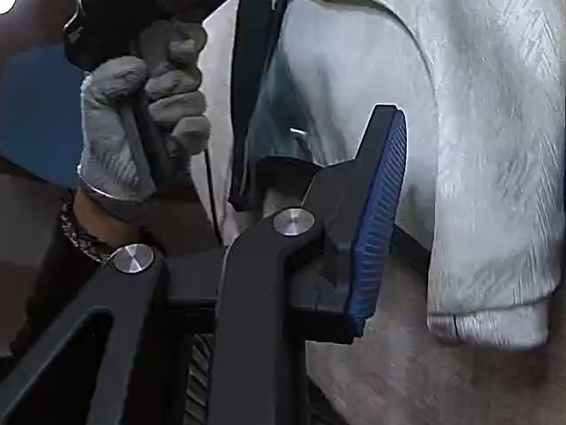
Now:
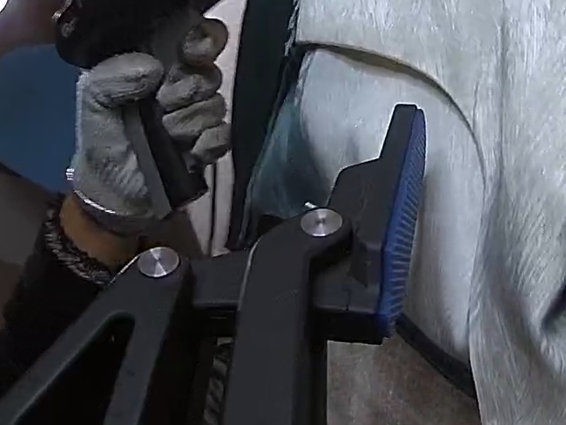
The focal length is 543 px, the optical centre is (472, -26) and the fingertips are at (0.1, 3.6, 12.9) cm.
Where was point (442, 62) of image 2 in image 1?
out of view
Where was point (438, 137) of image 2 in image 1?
[386, 52]
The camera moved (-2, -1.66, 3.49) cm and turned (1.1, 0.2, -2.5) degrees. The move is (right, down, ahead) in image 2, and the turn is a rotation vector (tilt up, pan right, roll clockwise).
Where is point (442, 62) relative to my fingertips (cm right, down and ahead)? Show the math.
Match in image 1: out of view, so can't triangulate
Depth by eye ≈ 14.8 cm
Right of the camera = (x - centre x) * depth / focal length = (442 - 472) * 14.8 / 543 = -0.8 cm
Down from the camera = (y - centre y) * depth / focal length = (62 - (-26)) * 14.8 / 543 = 2.4 cm
Offset = (right, down, depth) - fingertips = (-0.8, 2.4, 14.8) - (0.1, 3.6, 12.9) = (-0.9, -1.2, 1.9) cm
Would the fingertips close on that exact spot? no
